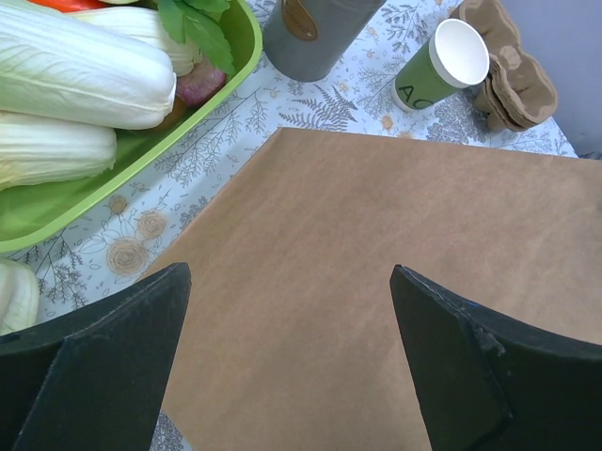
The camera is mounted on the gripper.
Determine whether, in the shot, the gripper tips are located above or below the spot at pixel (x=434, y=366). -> above
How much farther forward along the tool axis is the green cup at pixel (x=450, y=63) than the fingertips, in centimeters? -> 36.1 centimeters
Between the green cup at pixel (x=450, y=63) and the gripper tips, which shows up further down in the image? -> the gripper tips
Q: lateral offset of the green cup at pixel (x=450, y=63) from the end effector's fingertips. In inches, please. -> right 7.5 inches
